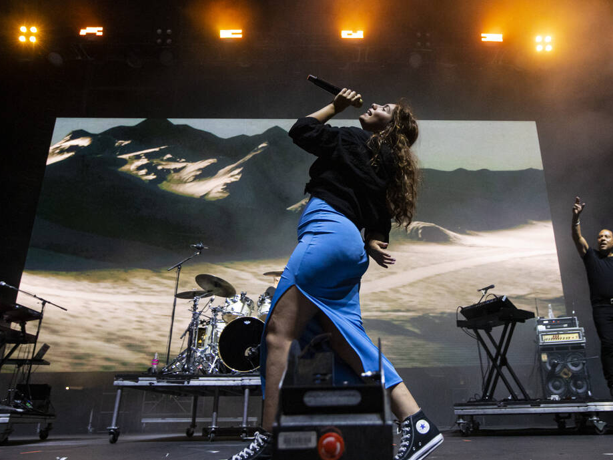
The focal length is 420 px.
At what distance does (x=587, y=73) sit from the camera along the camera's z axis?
5454mm

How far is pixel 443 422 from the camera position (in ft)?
15.0

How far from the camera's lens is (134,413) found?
490 centimetres

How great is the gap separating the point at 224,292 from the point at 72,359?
2.06m

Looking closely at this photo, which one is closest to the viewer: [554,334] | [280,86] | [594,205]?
[554,334]

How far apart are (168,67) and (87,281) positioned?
10.0 feet

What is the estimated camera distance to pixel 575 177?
17.2 ft

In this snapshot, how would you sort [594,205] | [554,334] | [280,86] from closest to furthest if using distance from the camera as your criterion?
[554,334], [594,205], [280,86]

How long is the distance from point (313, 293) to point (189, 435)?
10.2 ft

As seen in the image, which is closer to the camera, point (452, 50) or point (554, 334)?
point (554, 334)

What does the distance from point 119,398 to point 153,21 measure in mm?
4561

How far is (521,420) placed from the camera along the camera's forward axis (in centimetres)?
487

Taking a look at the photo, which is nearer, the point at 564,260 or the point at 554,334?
the point at 554,334

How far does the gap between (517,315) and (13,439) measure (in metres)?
4.15

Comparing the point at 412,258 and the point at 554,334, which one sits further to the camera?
the point at 412,258

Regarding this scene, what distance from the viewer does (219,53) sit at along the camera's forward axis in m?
5.68

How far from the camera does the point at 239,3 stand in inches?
209

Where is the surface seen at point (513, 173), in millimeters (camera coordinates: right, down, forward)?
(2739, -739, 5380)

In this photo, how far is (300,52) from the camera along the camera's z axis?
5694 millimetres

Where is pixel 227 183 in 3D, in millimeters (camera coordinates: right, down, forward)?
(-1019, -599, 5577)

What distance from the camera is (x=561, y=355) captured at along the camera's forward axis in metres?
4.16

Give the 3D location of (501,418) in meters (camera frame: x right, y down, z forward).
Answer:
(2.22, 2.15, 4.68)

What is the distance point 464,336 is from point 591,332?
1.54 metres
